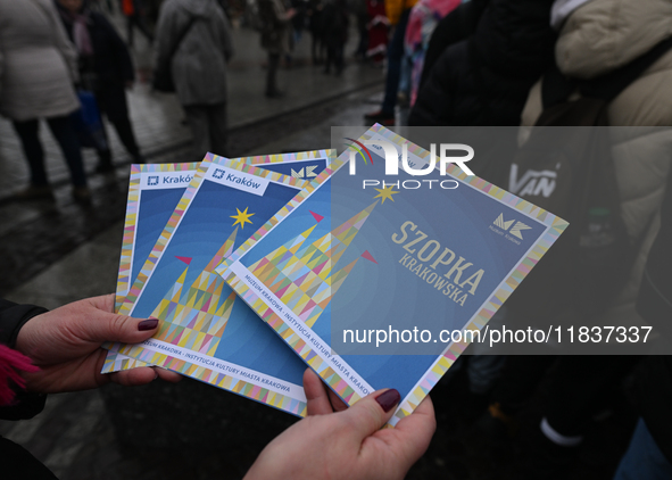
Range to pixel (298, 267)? It's 35.6 centimeters away.
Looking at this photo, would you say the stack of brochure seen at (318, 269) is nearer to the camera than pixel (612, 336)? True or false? True
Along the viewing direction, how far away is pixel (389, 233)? It's about 35.9 centimeters away.
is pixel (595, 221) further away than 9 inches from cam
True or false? True
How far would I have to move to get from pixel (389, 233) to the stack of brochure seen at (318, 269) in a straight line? approx 5.9 centimeters
